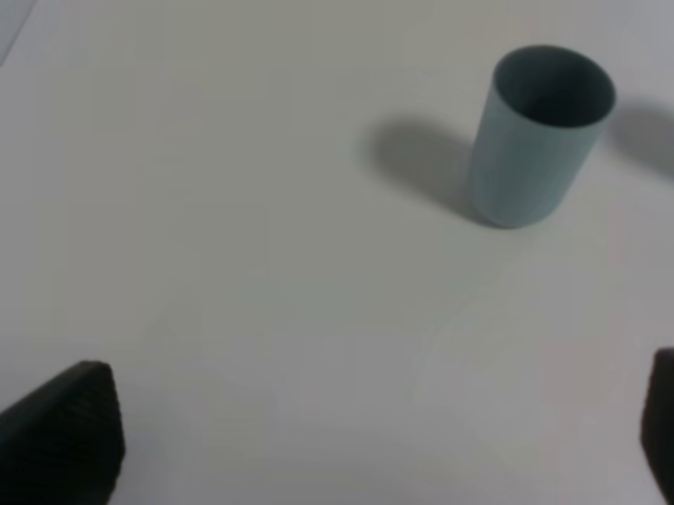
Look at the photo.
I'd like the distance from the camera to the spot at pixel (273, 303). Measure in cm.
about 34.4 centimeters
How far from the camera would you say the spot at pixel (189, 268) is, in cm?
about 35.6 centimeters
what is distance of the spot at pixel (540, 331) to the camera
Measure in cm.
about 34.1 centimeters
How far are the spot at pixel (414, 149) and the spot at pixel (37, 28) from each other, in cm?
about 29.7 centimeters
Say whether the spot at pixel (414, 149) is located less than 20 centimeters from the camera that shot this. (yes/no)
no
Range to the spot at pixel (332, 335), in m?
about 0.333 meters
